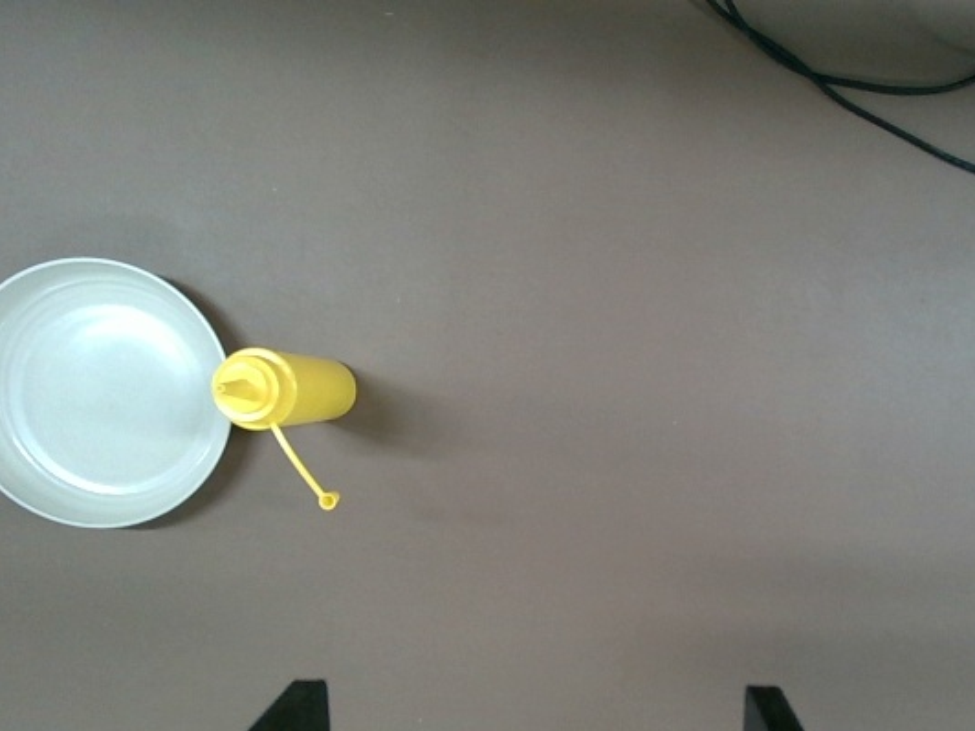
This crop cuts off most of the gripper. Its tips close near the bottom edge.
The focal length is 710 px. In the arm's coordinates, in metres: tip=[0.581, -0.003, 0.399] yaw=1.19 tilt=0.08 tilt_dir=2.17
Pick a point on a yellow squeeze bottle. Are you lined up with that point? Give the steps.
Yellow squeeze bottle: at (264, 389)
Where the gripper would land: (549, 491)
Offset right in the picture ≈ -0.160 m
Offset up in the picture ≈ 0.079 m
Picture right, in the arm's axes = (cos(yaw), sin(yaw)) = (cos(1.19), sin(1.19)) = (0.372, 0.928)
Picture up, in the arm's axes = (-sin(yaw), cos(yaw)) = (-0.928, 0.372)
Move = offset right · picture right + offset up · picture up = -0.160 · (0.372, 0.928) + 0.079 · (-0.928, 0.372) = (-0.133, -0.119) m
New position = tip + move = (0.581, -0.003) + (-0.133, -0.119) = (0.448, -0.122) m
Distance to move = √((-0.133)² + (-0.119)²) = 0.178 m
Lined up (within 0.02 m)? 0.178 ≥ 0.02, so no
